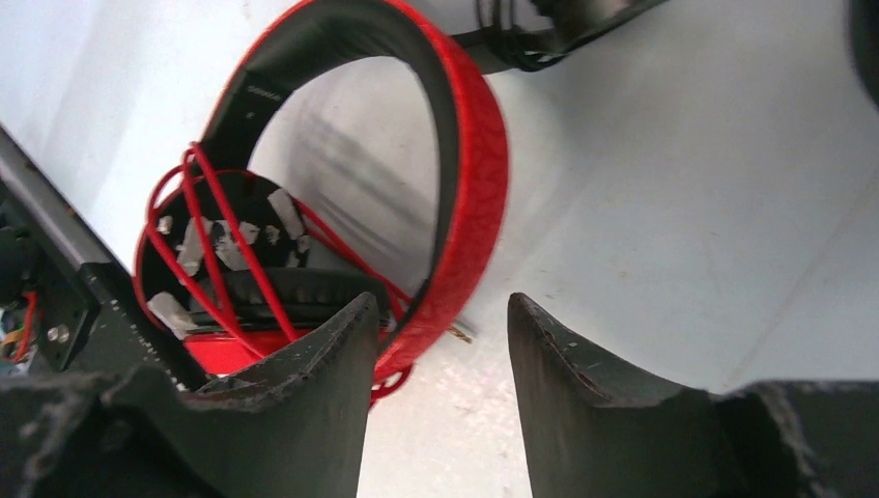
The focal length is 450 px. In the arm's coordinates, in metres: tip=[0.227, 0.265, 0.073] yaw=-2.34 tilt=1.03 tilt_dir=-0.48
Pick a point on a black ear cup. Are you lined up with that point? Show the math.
Black ear cup: at (315, 291)
Going straight down, the gripper lands at: (440, 303)
Error right in the picture ~ -0.052 m
Error up in the picture ~ 0.004 m
Picture right, in the arm's axes = (cos(yaw), sin(yaw)) = (cos(-2.34), sin(-2.34)) = (-0.696, -0.718)
Picture up, in the arm's axes = (-sin(yaw), cos(yaw)) = (0.718, -0.696)
Move = error right * picture right + error up * picture up = -0.052 * (-0.696, -0.718) + 0.004 * (0.718, -0.696) = (0.039, 0.035) m
Target = tip + move = (0.227, 0.265) + (0.039, 0.035) = (0.266, 0.300) m
Length of the move = sqrt(0.039**2 + 0.035**2) = 0.052 m
Lined up (within 0.02 m)? 0.052 >= 0.02, so no
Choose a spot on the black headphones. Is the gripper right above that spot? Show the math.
Black headphones: at (328, 33)
Going straight down, the gripper lands at: (440, 303)
Error right in the picture ~ -0.051 m
Error up in the picture ~ 0.109 m
Picture right, in the arm's axes = (cos(yaw), sin(yaw)) = (cos(-2.34), sin(-2.34)) = (-0.696, -0.718)
Picture up, in the arm's axes = (-sin(yaw), cos(yaw)) = (0.718, -0.696)
Move = error right * picture right + error up * picture up = -0.051 * (-0.696, -0.718) + 0.109 * (0.718, -0.696) = (0.114, -0.039) m
Target = tip + move = (0.227, 0.265) + (0.114, -0.039) = (0.341, 0.226) m
Length of the move = sqrt(0.114**2 + (-0.039)**2) = 0.120 m
Lined up (within 0.02 m)? 0.120 >= 0.02, so no
